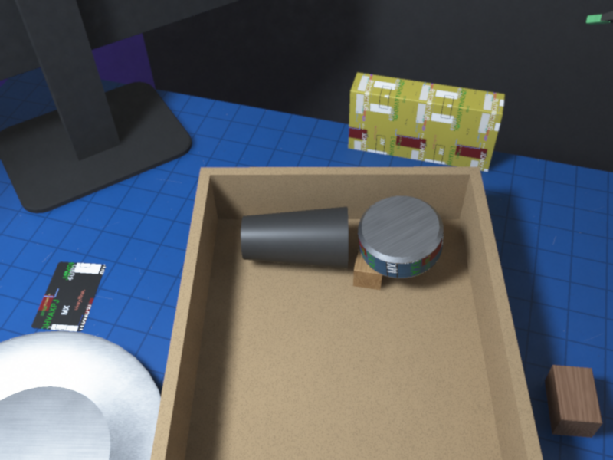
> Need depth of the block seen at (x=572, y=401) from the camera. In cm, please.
Around 58.1 centimeters.
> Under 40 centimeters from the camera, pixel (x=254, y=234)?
no
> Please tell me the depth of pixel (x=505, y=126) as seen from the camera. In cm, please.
Approximately 122.7 centimeters.
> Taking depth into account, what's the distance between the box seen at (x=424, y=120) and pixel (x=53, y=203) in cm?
44.6 centimeters
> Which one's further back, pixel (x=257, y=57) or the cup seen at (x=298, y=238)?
That would be pixel (x=257, y=57).
